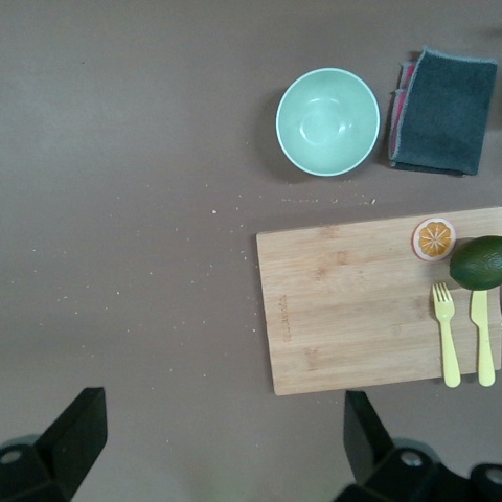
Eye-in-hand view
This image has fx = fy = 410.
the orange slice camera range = 52.9 cm
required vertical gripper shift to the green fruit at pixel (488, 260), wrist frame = up: 1.3 cm
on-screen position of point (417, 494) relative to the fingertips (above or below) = below
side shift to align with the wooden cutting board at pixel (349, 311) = right: 14.3 cm
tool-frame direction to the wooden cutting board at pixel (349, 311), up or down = down
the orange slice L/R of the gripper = right
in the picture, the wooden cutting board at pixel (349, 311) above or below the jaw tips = above
